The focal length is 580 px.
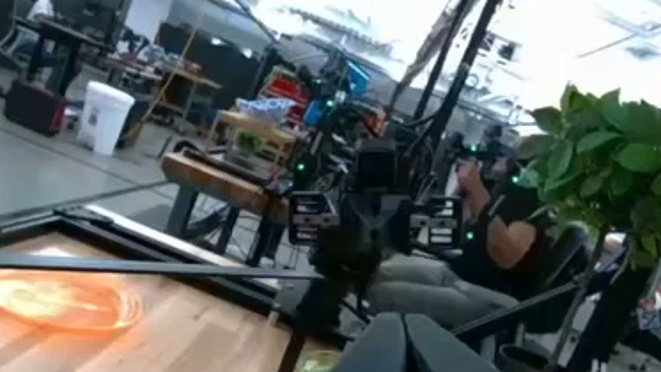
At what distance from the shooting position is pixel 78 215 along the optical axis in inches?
32.26

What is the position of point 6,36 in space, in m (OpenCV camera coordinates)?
(-2.871, -1.314, 5.327)

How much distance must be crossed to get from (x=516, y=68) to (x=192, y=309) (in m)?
4.322

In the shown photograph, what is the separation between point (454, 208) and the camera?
2.074 ft

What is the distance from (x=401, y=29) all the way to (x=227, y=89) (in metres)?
1.602

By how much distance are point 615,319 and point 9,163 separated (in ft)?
13.936

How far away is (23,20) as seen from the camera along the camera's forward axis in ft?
17.361

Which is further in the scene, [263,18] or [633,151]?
[263,18]

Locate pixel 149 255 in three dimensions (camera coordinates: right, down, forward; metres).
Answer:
(-0.244, 0.096, 0.782)

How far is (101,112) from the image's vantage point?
5.004 metres

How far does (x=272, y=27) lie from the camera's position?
5.129 meters

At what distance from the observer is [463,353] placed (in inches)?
3.23

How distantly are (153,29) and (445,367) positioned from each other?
5581 millimetres

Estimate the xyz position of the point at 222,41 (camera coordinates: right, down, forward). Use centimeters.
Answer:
(-93.9, -125.0, 519.6)

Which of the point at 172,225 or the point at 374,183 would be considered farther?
the point at 172,225

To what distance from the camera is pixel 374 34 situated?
5.034 meters

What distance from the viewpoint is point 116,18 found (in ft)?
17.181

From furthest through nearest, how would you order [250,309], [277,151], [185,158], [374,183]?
[277,151], [185,158], [250,309], [374,183]

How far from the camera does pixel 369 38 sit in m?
5.038

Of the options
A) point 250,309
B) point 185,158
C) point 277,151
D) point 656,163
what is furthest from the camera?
point 277,151

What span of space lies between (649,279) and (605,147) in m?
0.228

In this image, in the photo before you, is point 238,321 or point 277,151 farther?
point 277,151

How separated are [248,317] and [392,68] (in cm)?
451.6
